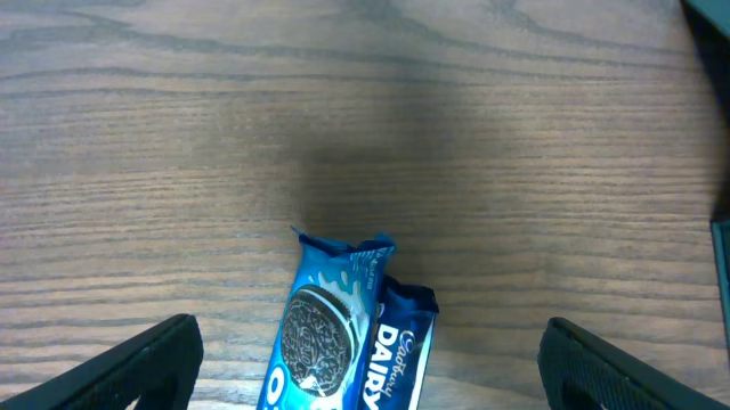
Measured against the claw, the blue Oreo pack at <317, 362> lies left.
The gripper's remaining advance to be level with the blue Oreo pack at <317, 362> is 0.047 meters.
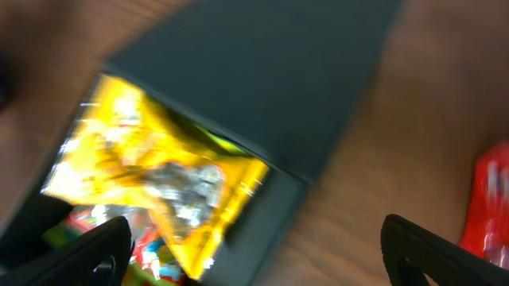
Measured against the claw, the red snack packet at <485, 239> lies right.
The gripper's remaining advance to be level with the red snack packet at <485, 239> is 0.083 meters.
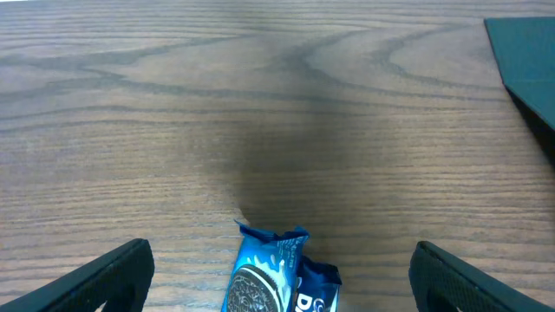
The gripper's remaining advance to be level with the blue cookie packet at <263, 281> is 0.054 meters.
